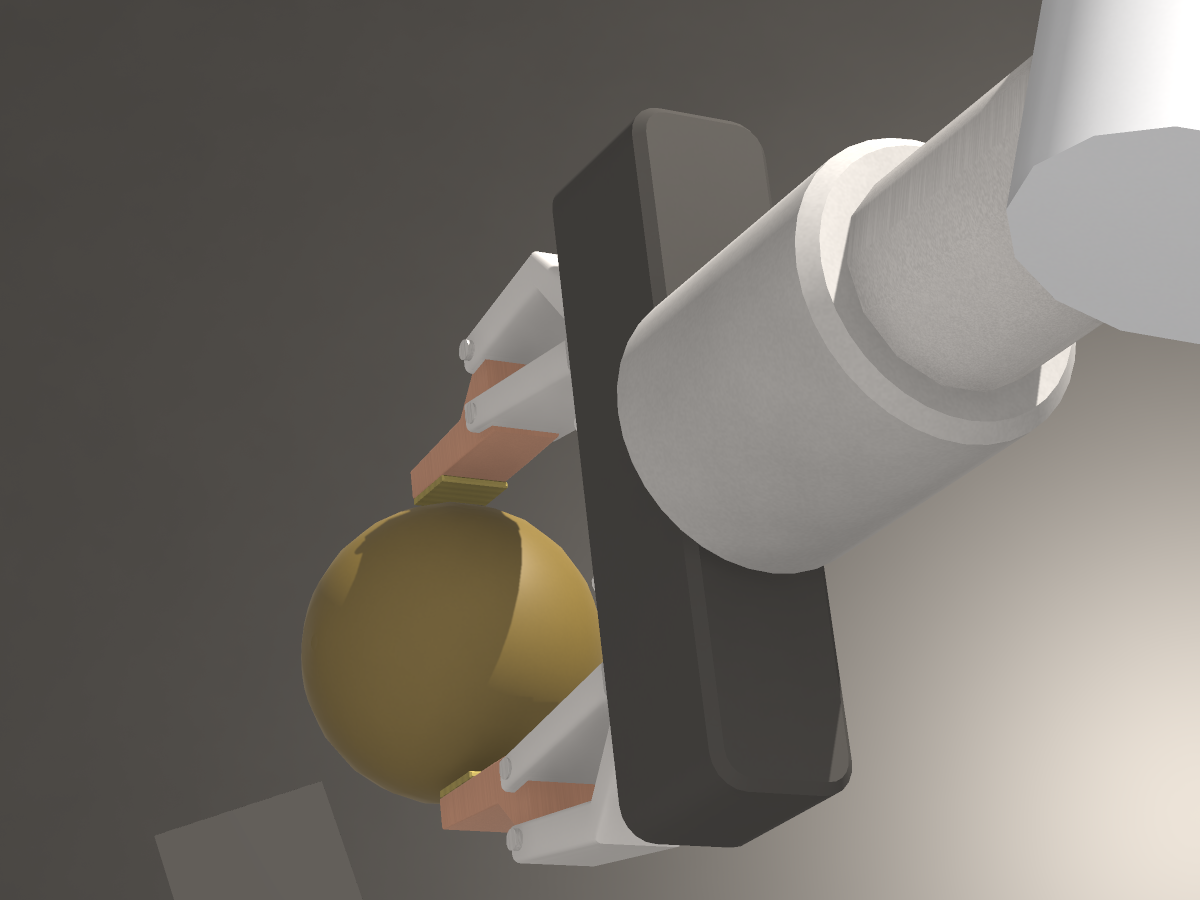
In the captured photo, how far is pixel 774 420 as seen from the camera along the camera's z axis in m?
0.531

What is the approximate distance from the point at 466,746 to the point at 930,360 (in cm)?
17.9

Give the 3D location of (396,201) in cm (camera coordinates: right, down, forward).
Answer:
(-13.5, -16.5, 204.9)

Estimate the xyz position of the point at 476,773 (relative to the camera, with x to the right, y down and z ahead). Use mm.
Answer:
(-26, 68, 651)

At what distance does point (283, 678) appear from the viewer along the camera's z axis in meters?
1.867

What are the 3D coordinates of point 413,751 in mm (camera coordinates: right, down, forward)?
(-40, 64, 655)

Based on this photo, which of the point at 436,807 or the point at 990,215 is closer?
the point at 990,215

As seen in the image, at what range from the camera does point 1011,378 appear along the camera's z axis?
522mm

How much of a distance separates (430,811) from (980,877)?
1.066 ft

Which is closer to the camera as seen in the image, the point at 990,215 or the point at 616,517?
the point at 990,215

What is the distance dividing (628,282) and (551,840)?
0.112 meters

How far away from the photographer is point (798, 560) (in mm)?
565

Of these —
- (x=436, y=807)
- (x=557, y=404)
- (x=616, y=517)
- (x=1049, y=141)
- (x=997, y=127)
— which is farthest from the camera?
(x=436, y=807)

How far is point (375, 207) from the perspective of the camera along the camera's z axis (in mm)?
2047

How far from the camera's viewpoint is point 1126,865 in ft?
5.905

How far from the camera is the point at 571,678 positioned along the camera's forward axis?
2.170 ft

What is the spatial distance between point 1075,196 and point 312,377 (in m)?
1.543

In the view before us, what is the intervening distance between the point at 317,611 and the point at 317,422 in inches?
51.19

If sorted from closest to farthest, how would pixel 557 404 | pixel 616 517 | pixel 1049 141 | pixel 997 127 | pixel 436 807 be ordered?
pixel 1049 141 < pixel 997 127 < pixel 616 517 < pixel 557 404 < pixel 436 807

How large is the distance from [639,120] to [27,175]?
4.974 ft

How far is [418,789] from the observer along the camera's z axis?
66.5 cm

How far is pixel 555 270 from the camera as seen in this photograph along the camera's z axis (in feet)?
2.090

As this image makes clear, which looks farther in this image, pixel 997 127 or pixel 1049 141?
pixel 997 127
